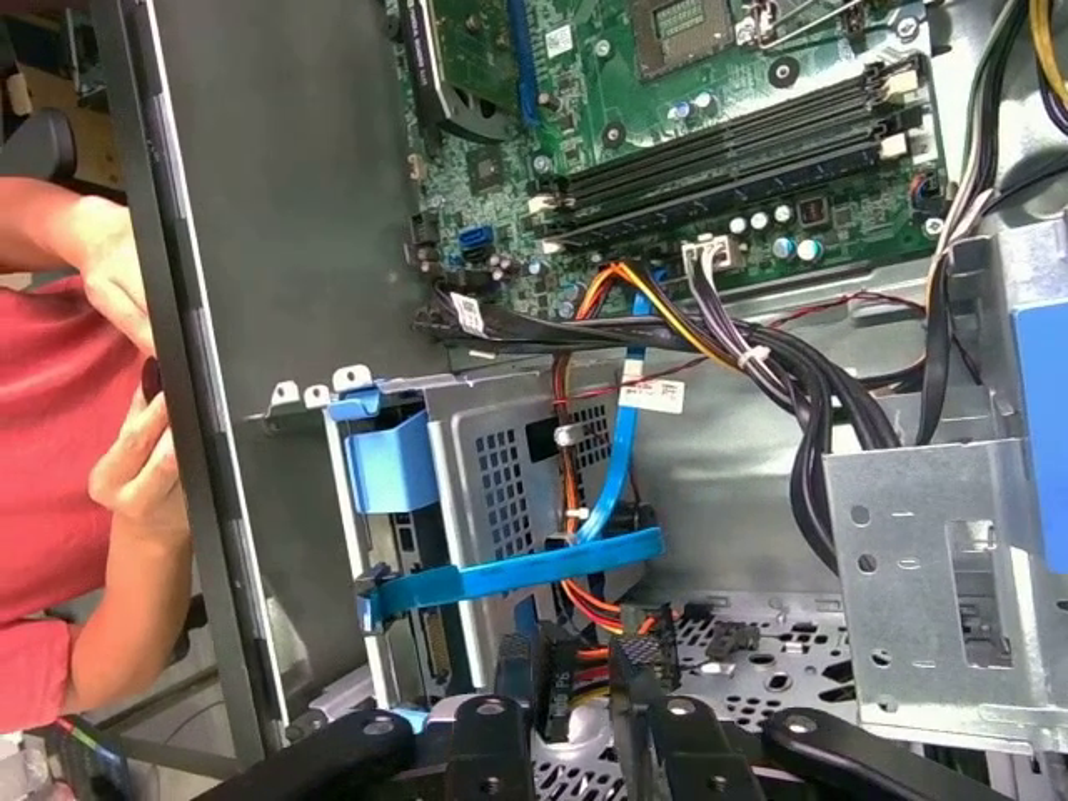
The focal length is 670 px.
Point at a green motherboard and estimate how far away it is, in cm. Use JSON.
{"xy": [594, 95], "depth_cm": 30.6}
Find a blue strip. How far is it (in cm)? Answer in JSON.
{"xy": [606, 504], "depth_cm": 27.0}
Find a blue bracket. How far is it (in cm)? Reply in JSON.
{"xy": [443, 584], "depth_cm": 16.1}
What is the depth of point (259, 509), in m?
0.243
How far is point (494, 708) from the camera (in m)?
0.114
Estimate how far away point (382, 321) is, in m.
0.332
